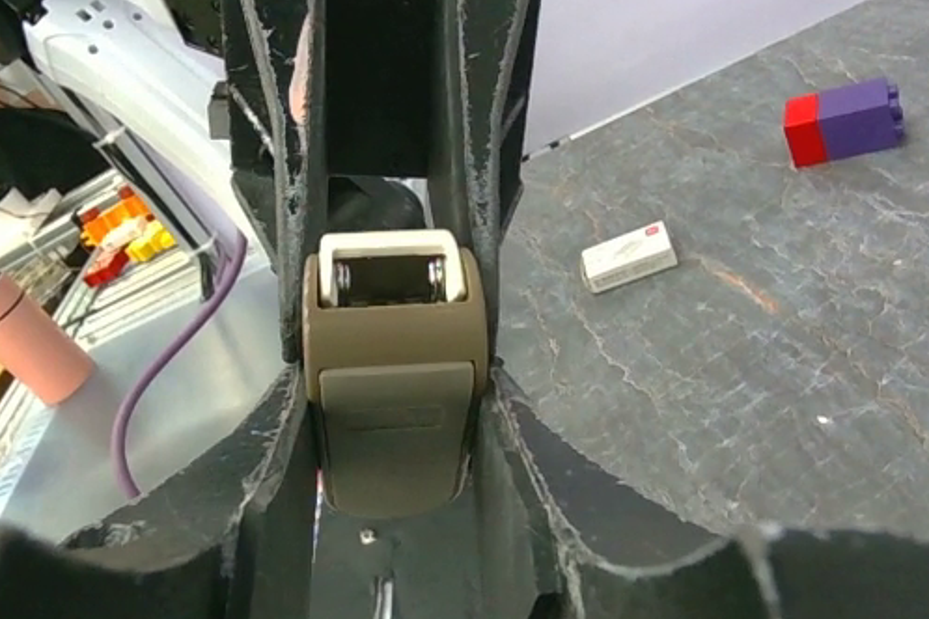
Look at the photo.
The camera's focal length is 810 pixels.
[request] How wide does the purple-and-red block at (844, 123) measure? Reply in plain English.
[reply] Something like 41 mm.
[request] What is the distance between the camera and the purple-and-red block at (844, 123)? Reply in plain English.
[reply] Somewhere near 477 mm.
